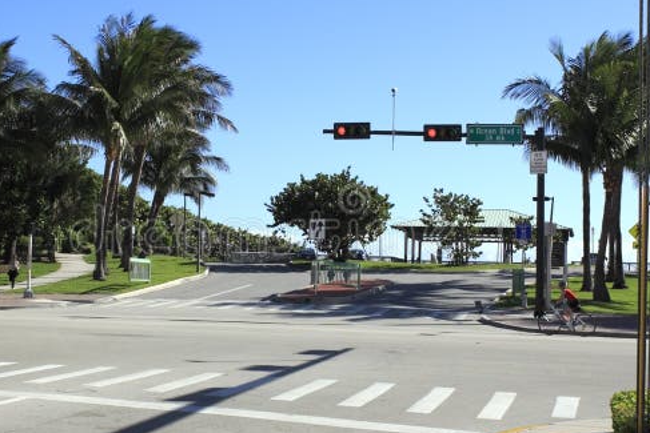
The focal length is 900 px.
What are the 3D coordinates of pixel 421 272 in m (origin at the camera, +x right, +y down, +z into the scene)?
(6.37, 3.74, 60.42)

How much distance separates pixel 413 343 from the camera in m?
21.1

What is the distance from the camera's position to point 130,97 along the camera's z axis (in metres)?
43.7

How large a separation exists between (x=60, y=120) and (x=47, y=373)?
32412 millimetres

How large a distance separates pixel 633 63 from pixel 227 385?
30161mm

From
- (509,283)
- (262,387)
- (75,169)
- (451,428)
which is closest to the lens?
(451,428)

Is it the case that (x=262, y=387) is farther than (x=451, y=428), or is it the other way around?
(x=262, y=387)

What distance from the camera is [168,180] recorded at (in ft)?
211

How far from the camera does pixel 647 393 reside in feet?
19.5

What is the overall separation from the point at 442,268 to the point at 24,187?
29.8 m

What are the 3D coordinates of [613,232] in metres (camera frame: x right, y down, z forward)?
(14.18, 0.79, 45.31)

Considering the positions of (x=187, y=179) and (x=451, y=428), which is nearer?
(x=451, y=428)

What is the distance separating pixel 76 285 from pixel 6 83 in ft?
37.3

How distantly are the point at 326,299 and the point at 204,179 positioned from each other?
1269 inches

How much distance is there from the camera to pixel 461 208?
72.7 m

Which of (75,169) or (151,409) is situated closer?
(151,409)

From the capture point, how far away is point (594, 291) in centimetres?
3894

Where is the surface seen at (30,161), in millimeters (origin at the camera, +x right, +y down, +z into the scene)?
(-16138, -2998, 48371)

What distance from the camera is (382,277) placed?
54.3 m

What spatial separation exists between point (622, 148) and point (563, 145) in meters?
2.52

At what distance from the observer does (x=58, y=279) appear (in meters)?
49.9

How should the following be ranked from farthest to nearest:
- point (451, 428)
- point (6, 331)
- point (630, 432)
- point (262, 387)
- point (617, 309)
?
point (617, 309), point (6, 331), point (262, 387), point (451, 428), point (630, 432)

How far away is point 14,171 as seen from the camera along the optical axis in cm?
5304
